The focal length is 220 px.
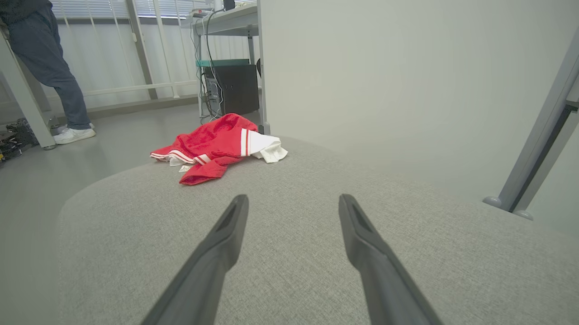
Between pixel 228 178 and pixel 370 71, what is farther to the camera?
pixel 370 71

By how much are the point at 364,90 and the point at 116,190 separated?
711mm

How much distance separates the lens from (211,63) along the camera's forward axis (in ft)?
5.37

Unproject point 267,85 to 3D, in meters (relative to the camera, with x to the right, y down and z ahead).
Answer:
(-0.107, -0.456, 1.067)

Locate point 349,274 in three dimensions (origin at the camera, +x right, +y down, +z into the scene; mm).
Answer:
(54, 85, 201)

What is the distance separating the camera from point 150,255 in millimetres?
237

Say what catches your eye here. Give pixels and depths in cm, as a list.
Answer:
- garment [217, 146]: 42.5 cm

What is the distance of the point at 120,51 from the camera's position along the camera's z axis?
1.96 meters

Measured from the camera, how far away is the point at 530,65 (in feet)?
1.42

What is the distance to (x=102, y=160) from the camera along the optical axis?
1320mm

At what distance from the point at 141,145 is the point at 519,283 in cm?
183.0

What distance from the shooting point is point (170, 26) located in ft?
6.82

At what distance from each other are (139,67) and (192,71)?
488mm

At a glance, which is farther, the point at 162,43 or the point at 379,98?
the point at 162,43

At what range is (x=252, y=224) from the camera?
26.4cm

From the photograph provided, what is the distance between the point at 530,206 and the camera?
49.5 cm

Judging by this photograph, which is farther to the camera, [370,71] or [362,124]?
[362,124]

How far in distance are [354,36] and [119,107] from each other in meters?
2.35
